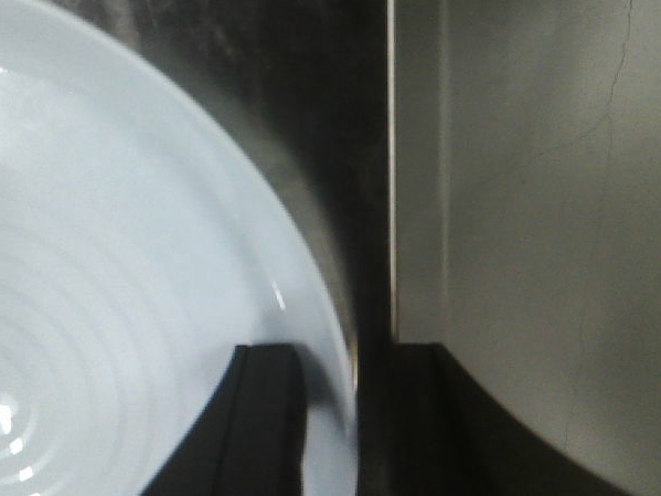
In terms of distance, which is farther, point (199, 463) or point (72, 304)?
point (72, 304)

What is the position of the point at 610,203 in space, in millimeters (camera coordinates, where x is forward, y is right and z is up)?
(848, 433, 69)

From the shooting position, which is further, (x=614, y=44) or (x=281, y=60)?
(x=614, y=44)

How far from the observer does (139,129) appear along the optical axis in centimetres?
10.9

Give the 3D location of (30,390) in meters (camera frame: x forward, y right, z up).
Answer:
(0.134, -0.073, -0.035)

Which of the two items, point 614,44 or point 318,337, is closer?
point 318,337

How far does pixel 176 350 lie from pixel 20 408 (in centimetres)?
4.8

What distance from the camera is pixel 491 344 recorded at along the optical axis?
0.89m

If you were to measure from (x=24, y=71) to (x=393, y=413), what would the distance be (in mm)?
96

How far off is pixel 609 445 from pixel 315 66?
93.0cm

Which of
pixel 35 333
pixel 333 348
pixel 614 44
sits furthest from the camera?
pixel 614 44

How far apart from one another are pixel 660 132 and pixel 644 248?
0.18 m

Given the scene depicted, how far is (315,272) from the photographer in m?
0.11

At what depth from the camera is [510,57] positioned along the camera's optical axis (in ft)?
2.73

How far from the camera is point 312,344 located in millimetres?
110

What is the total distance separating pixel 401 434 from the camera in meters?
0.09

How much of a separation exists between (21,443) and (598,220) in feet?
2.86

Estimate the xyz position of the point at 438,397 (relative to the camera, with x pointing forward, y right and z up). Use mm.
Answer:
(94, 18, -26)

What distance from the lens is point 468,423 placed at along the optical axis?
0.271 feet

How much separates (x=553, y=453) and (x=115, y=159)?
0.09 meters

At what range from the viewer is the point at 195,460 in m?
0.08

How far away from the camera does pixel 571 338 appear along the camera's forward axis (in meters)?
0.87

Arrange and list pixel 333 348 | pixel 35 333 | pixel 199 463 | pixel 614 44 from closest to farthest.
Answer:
pixel 199 463
pixel 333 348
pixel 35 333
pixel 614 44
